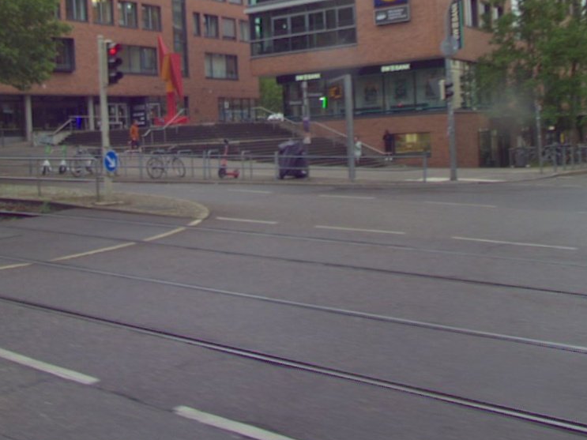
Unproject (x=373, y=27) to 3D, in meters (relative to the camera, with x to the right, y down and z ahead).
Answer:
(4.44, -10.59, 44.89)

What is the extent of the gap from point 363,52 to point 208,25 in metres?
25.8

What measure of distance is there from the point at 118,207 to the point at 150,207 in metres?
0.60

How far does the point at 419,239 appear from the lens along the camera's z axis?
10.4m

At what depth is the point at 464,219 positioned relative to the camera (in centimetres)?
1301

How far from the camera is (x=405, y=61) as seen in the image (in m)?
46.1

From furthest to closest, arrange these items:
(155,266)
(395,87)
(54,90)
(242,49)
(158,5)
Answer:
(242,49) > (158,5) > (54,90) > (395,87) > (155,266)

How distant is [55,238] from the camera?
36.2 ft

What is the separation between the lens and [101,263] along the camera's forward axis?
9054 mm

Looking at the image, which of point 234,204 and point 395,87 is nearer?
point 234,204

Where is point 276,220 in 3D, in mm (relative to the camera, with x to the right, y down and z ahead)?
(-287, -6, 12655)

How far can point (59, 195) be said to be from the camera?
16.0 meters

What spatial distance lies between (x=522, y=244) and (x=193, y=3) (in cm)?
5851

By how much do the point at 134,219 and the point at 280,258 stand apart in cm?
455

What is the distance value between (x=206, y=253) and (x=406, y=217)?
4.68 metres

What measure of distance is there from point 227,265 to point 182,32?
2265 inches

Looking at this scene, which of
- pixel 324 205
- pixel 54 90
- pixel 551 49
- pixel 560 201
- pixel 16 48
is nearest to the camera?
pixel 324 205

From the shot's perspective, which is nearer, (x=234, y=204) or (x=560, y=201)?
(x=234, y=204)

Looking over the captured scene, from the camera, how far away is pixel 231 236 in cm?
1095

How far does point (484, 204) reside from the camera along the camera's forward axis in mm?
15660

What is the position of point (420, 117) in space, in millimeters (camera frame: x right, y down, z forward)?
(7118, -5715, 46063)

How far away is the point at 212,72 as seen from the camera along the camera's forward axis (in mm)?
68500

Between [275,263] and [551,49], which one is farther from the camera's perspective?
[551,49]
